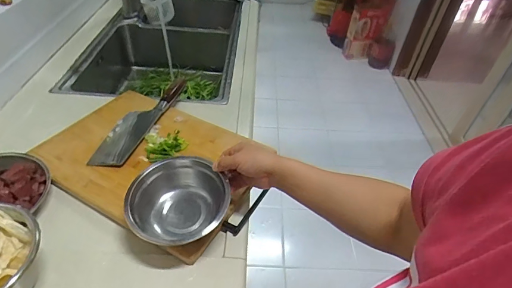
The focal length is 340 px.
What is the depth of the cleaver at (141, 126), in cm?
73.2
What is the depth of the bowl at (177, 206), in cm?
51.3
